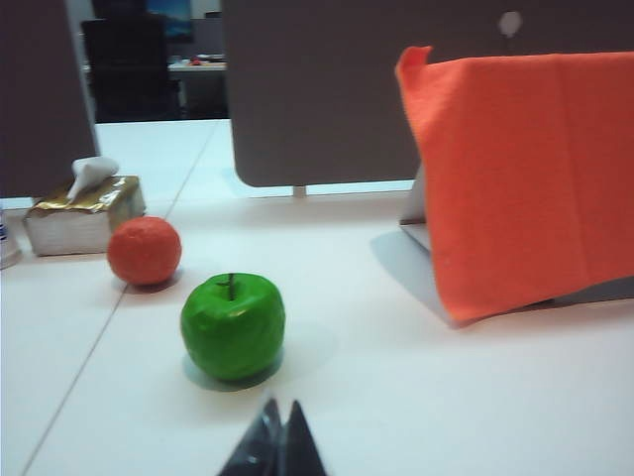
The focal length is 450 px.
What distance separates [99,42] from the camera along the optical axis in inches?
104.56

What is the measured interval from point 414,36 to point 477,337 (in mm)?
451

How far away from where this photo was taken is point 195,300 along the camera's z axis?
33.6cm

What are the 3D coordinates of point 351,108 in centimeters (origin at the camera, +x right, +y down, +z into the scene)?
(3.9, -19.7, 68.0)

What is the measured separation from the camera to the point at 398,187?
0.775 metres

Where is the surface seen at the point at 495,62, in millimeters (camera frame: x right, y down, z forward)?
(150, -155, 399)

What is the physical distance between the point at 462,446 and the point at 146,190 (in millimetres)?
656

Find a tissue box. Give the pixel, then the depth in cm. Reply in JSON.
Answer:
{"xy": [84, 213], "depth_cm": 53.6}

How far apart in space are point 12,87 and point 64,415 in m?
0.501

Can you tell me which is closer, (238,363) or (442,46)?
(238,363)

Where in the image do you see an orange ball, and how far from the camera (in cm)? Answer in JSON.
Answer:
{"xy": [144, 251], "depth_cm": 44.8}

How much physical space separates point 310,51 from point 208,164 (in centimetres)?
37.1

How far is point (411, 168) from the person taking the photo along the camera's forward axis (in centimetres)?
73.3

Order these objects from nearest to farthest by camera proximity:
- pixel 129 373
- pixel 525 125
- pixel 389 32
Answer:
1. pixel 129 373
2. pixel 525 125
3. pixel 389 32

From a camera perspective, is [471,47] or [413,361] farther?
[471,47]

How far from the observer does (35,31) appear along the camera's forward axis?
0.584 meters

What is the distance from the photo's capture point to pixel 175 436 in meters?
0.305

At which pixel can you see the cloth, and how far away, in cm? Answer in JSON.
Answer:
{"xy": [525, 178], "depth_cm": 41.0}

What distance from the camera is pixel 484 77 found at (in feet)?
1.301

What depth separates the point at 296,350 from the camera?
0.385 meters
